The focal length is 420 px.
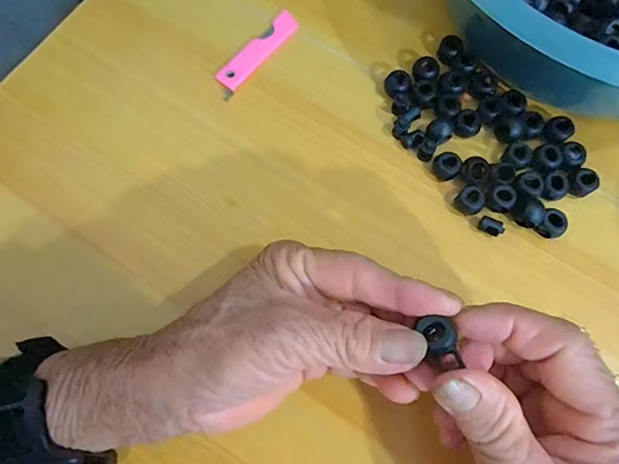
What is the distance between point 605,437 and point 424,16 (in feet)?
0.90

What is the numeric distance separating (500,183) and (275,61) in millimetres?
169

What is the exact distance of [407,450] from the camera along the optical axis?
223mm

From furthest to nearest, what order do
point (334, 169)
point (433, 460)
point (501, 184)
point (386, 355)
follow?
1. point (334, 169)
2. point (501, 184)
3. point (433, 460)
4. point (386, 355)

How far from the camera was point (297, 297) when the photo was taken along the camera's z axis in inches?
7.21

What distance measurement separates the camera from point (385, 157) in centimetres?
26.9

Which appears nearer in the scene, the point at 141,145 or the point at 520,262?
the point at 520,262

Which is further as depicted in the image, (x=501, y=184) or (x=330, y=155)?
(x=330, y=155)

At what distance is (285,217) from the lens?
10.40 inches

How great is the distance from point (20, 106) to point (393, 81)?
255mm

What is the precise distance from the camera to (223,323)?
173 millimetres

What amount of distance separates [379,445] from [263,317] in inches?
4.35

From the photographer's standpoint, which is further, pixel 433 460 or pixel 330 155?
pixel 330 155

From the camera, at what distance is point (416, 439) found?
8.79 inches

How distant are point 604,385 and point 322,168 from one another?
0.18m

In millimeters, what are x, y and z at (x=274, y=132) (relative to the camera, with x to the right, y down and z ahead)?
(-22, -64, 274)

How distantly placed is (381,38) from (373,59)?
0.062ft

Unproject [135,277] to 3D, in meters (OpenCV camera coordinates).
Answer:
(-0.108, 0.029, 0.271)

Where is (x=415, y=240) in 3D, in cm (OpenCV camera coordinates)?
(6.5, 0.5, 25.4)

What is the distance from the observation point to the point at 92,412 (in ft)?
0.60

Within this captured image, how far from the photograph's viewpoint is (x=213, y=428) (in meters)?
0.19

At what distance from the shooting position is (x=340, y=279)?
0.18m

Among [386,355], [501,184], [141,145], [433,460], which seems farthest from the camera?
[141,145]
